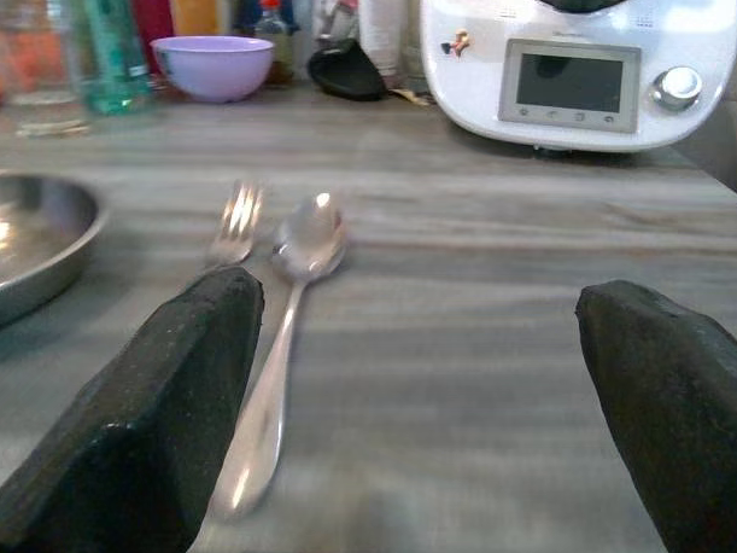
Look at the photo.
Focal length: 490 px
Ranking the spot at pixel <167, 94> and the spot at pixel <705, 83> by distance from the camera, which comes out farther? the spot at pixel <167, 94>
Is the spot at pixel <335, 289> out past 10 centimetres from the camera? Yes or no? yes
quick q: the spot at pixel <456, 435> farther from cam than the spot at pixel <168, 29>? Yes or no? no
What's the z-distance of the spot at pixel <594, 122> from the camera? 45.9 centimetres
depth of the spot at pixel <397, 163> 45.5 centimetres
Not the pixel distance, the real one: how far is the spot at pixel <167, 94> from the spot at pixel <397, 163>? 38.0 centimetres
How far are the spot at pixel <456, 435> and the spot at pixel <705, 83> from each other? 44.9 centimetres
